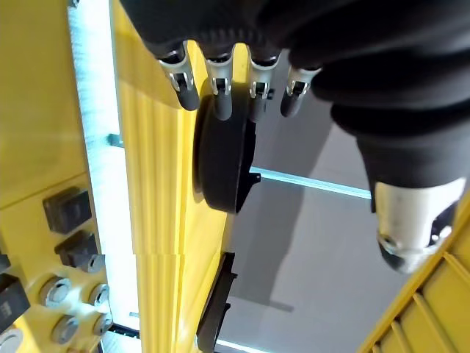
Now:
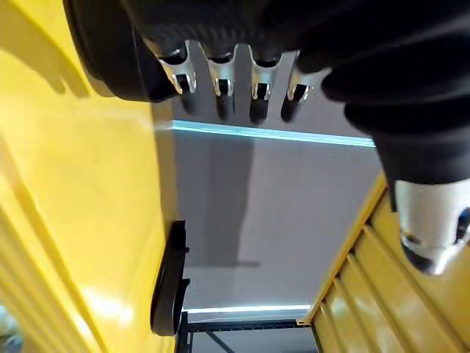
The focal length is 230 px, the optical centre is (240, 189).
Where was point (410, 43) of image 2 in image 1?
on the gripper
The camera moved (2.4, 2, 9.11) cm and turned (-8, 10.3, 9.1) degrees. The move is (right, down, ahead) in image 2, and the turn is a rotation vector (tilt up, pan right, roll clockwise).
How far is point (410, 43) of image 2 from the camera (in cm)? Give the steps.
Match in image 1: it moves with the camera, so can't triangulate
Depth by eye ≈ 4.7 cm
